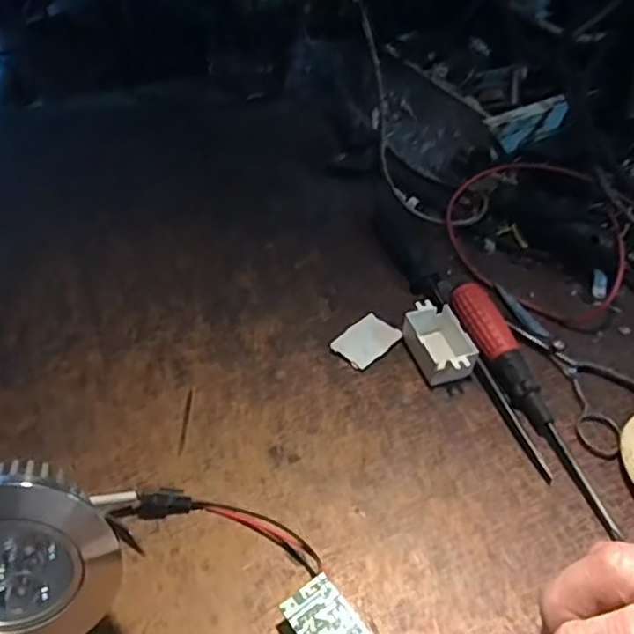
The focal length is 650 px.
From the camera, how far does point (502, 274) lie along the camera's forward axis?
1.474ft

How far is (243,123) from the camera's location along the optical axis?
1.872ft

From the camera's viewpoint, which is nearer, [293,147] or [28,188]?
[28,188]

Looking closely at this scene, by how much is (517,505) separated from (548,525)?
0.016 metres

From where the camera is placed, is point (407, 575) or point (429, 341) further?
point (429, 341)

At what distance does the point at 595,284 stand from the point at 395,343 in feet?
0.491

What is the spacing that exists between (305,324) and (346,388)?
2.12 inches

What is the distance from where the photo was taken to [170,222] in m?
0.469

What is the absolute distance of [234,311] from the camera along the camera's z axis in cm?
40.7

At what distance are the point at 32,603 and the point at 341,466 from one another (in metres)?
0.152

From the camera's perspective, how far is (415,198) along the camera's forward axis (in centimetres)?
49.2

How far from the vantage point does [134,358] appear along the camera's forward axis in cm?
37.6

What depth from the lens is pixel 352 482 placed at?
1.082 feet

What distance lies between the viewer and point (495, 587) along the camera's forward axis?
29.6cm

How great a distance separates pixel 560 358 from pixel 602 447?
0.201 feet

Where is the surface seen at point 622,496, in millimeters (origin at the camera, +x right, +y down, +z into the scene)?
(156, 91, 331)

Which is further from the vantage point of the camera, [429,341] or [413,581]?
[429,341]

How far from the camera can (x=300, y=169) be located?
528 mm

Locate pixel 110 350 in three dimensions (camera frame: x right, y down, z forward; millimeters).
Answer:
(-121, 19, 380)

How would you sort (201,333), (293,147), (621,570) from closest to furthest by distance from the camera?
(621,570), (201,333), (293,147)

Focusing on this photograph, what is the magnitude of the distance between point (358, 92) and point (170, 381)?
328 millimetres

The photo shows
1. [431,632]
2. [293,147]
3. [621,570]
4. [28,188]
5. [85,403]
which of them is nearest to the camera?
[621,570]

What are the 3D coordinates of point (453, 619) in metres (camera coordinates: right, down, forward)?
(0.060, 0.133, 0.286)
